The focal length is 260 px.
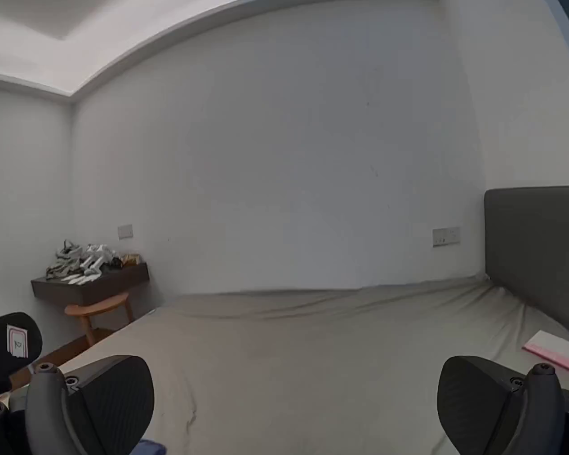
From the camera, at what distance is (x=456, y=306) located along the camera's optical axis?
36.63 inches

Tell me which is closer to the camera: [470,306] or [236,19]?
[470,306]

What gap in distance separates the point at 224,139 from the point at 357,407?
1503mm

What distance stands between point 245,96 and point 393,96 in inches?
34.73

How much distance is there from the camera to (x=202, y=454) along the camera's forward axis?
404 mm

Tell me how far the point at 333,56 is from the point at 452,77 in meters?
0.74

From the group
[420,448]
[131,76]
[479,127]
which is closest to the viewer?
[420,448]

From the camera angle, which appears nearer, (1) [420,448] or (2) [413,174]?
(1) [420,448]

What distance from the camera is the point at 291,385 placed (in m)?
0.66

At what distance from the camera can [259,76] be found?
140.6 cm

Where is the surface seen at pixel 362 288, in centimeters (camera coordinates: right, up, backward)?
(44.5, -34.4, -137.5)

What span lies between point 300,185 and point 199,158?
0.68 metres

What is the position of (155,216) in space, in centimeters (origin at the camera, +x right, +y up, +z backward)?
(-91.5, 8.2, -167.0)

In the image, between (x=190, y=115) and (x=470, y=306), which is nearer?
(x=470, y=306)

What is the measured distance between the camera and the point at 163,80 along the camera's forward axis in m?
1.56

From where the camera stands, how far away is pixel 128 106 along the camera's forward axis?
1.65m

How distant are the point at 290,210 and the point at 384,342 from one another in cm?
88.2

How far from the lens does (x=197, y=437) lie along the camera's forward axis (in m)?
0.46

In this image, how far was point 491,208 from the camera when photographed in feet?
3.50

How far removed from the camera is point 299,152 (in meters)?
1.40

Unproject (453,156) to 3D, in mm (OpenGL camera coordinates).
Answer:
(953, 412, -1204)

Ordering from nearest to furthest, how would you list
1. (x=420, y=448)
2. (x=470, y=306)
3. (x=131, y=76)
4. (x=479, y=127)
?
1. (x=420, y=448)
2. (x=470, y=306)
3. (x=479, y=127)
4. (x=131, y=76)

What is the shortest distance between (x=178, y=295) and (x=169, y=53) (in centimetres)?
181.7
